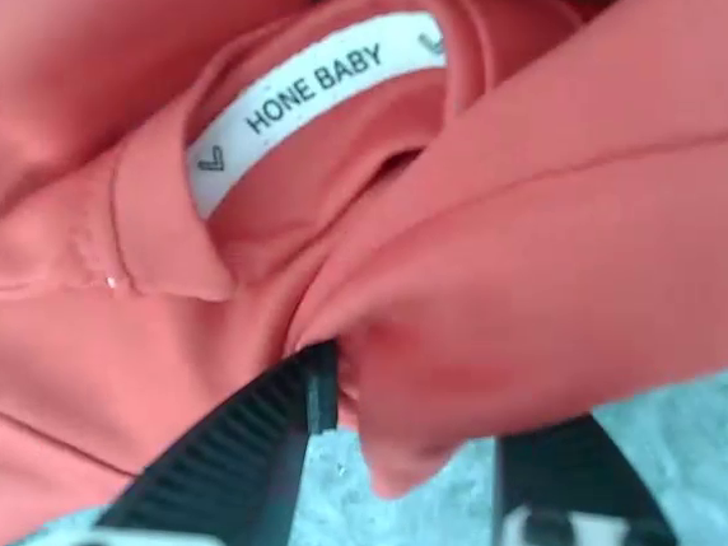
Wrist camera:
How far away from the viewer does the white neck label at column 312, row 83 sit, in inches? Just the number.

4.0

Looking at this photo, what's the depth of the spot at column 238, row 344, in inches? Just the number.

4.9

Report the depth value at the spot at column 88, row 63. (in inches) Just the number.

3.9

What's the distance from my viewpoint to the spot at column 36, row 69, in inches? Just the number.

3.8

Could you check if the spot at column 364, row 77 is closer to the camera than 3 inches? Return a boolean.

false

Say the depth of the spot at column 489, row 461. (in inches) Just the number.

5.8

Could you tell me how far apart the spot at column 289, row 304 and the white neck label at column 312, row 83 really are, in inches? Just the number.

1.8

